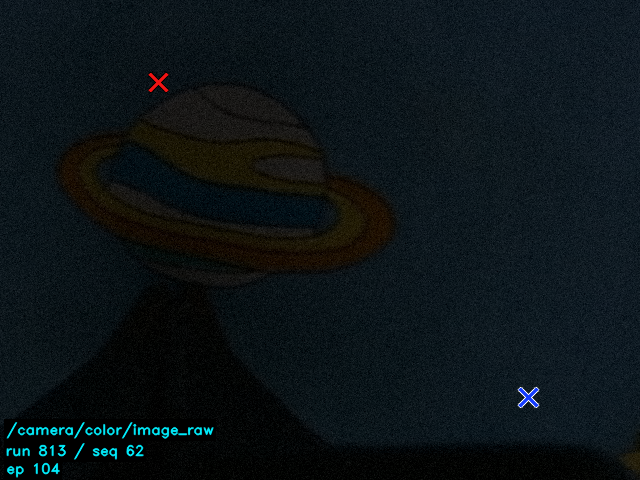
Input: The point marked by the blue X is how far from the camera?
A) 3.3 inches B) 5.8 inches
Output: B)
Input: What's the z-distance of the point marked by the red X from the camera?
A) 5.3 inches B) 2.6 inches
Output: A)
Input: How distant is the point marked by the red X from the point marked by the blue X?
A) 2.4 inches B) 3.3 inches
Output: B)
